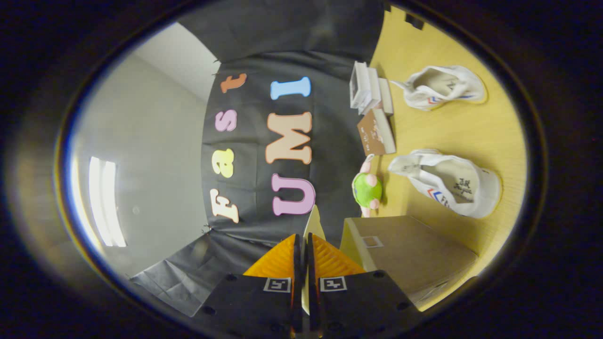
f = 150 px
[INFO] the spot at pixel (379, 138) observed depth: 459 millimetres
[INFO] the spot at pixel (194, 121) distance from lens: 1356 millimetres
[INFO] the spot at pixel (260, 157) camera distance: 1044 millimetres
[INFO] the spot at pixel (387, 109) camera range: 425 millimetres
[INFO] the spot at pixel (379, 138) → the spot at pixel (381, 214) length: 322 millimetres
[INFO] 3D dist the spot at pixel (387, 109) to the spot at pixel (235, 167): 1057 millimetres
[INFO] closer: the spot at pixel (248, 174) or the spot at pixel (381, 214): The spot at pixel (381, 214)
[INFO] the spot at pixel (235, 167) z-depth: 1085 millimetres
